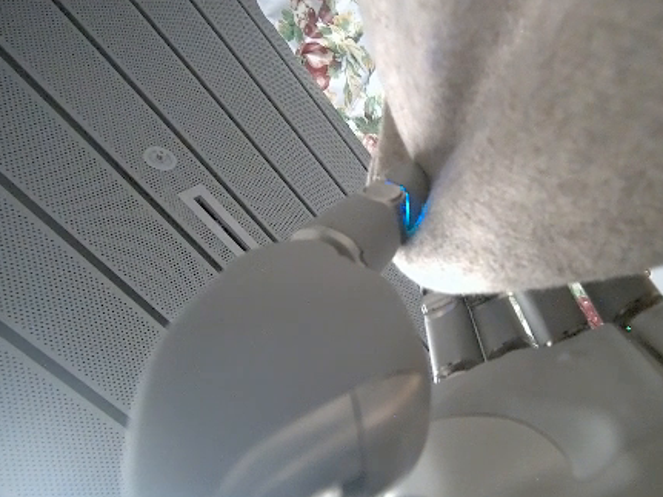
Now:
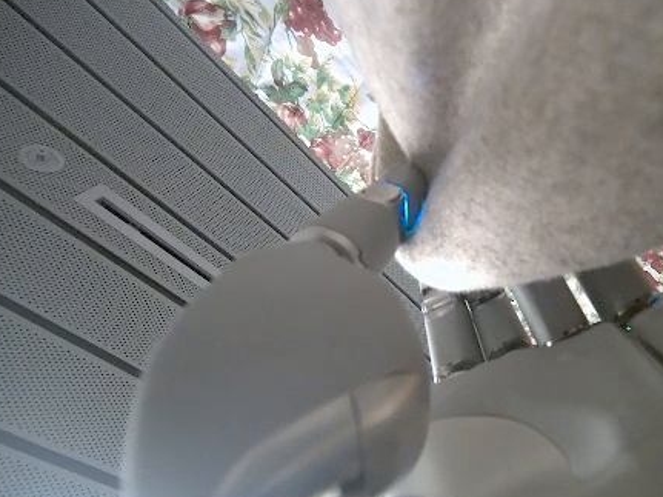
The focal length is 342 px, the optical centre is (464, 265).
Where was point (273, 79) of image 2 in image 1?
[363, 112]
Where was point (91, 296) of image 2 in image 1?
[177, 280]
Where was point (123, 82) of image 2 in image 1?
[231, 100]
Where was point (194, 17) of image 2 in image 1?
[308, 57]
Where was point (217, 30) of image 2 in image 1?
[325, 68]
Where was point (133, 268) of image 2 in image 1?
[213, 260]
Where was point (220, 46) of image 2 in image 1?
[325, 82]
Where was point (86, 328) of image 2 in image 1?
[169, 308]
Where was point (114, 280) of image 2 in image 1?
[197, 269]
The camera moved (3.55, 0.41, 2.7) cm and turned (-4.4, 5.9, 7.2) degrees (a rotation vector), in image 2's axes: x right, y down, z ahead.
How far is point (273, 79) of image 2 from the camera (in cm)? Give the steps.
In image 1: (363, 112)
Lens distortion: small, but non-square pixels can throw off triangulation
Depth ≈ 62.5 cm
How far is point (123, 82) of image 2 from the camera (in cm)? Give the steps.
In image 1: (231, 100)
Lens distortion: small, but non-square pixels can throw off triangulation
Depth ≈ 111.2 cm
